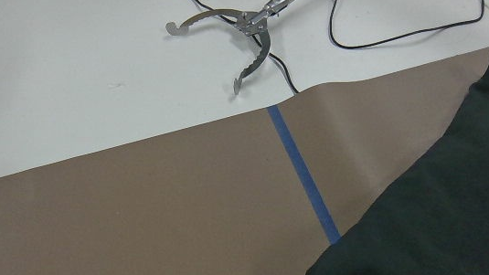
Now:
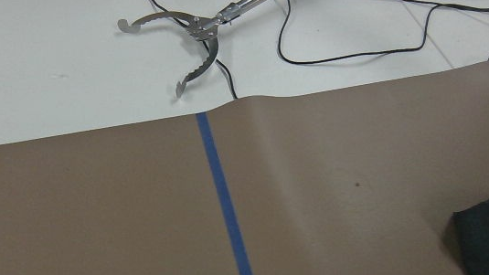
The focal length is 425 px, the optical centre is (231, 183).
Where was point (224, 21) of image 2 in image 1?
[272, 13]
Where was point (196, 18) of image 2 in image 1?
[244, 13]
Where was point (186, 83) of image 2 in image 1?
[241, 80]
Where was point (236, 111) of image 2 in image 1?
[309, 100]
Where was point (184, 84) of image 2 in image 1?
[240, 81]
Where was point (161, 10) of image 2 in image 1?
[206, 9]
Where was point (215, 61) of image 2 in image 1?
[268, 55]
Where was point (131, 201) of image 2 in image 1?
[216, 201]
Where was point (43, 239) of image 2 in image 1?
[136, 246]
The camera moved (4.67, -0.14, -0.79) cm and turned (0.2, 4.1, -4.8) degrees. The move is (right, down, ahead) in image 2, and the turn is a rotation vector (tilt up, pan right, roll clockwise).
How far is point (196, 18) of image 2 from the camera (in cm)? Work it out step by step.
In image 1: (244, 13)
Lens distortion: small
Corrected for the turn = (244, 13) rotated by (-0.2, -4.1, 4.8) degrees = (228, 15)
Disparity in x = 228 - 196 = 32 px
Pixels from centre = 228 - 231 = -3 px
Depth = (focal length · move right - pixels from centre · move ahead) / disparity = (425 · 4.67 - (-3) · (-0.79)) / 32 = (1984.75 - 2.37) / 32 = 1982.38 / 32 = 61.9 cm
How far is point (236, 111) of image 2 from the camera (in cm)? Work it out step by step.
In image 1: (309, 100)
Lens distortion: small
Corrected for the turn = (309, 100) rotated by (-0.2, -4.1, 4.8) degrees = (284, 108)
Disparity in x = 284 - 236 = 48 px
Pixels from centre = 284 - 231 = 53 px
Depth = (focal length · move right - pixels from centre · move ahead) / disparity = (425 · 4.67 - 53 · (-0.79)) / 48 = (1984.75 - (-41.87)) / 48 = 2026.62 / 48 = 42.2 cm
